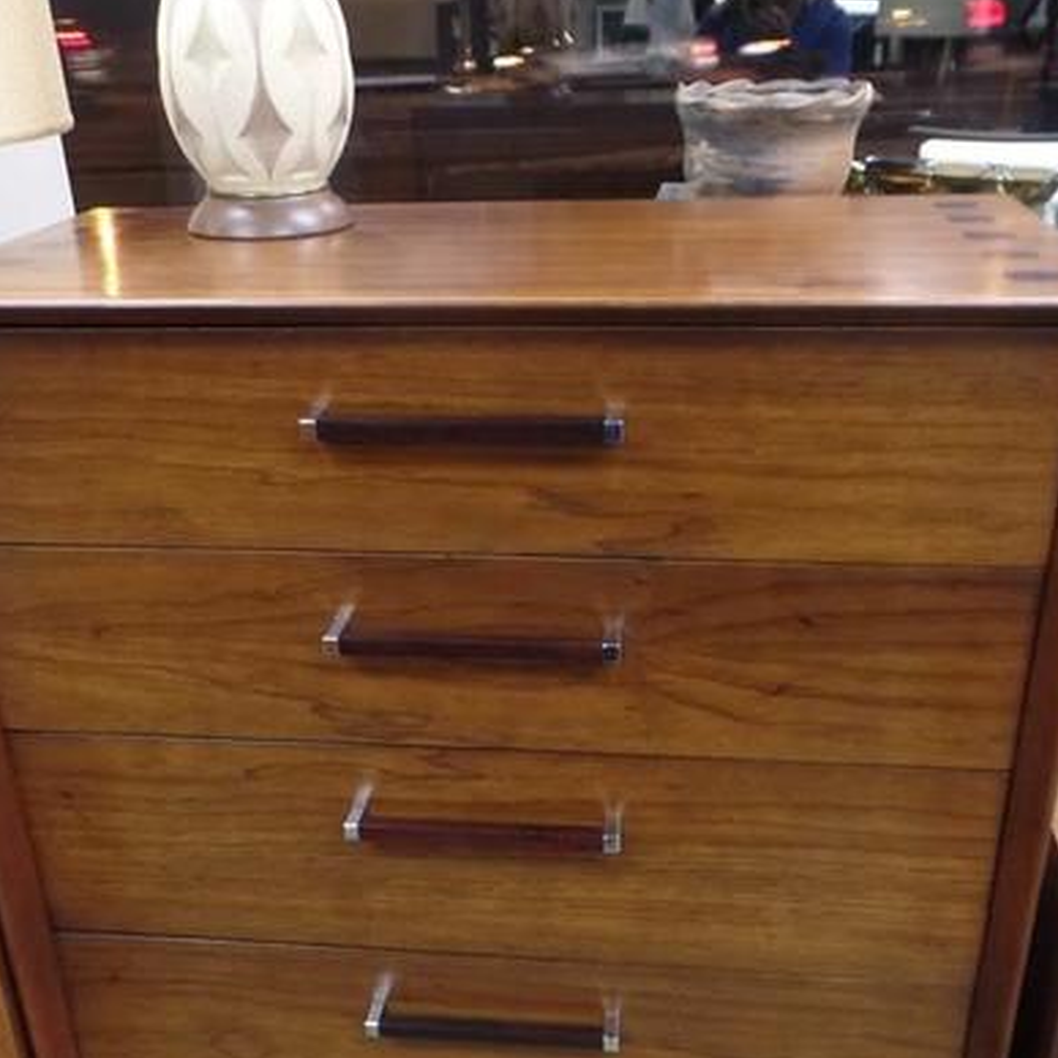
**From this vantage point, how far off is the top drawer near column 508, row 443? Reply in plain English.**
Along the camera's viewing axis, the top drawer near column 508, row 443 is 1.34 m out.

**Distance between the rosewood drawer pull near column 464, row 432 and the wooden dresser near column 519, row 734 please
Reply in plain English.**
A straight line from the rosewood drawer pull near column 464, row 432 to the wooden dresser near column 519, row 734 would be 0.29 m long.

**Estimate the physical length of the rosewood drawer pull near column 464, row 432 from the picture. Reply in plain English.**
The span of the rosewood drawer pull near column 464, row 432 along its longest direction is 0.26 m.

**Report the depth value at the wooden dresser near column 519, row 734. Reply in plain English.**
The distance between the camera and the wooden dresser near column 519, row 734 comes out to 1.49 m.

